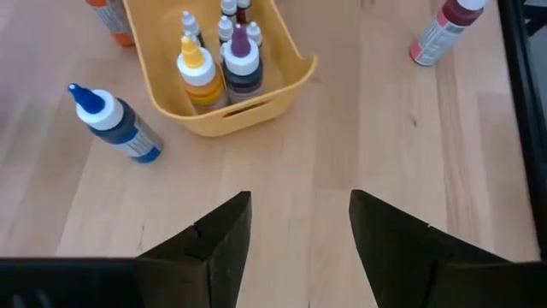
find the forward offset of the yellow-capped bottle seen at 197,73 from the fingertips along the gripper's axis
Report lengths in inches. 4.8 in.
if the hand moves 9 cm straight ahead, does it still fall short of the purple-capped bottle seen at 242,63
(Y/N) Y.
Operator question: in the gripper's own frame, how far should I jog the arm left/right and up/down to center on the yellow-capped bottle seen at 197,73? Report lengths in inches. Left: 2.8 in, up: 1.7 in.
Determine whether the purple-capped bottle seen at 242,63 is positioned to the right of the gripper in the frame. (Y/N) N.
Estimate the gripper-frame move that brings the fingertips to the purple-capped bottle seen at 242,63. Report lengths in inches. Left: 1.4 in, up: 2.0 in, forward: 5.1 in.
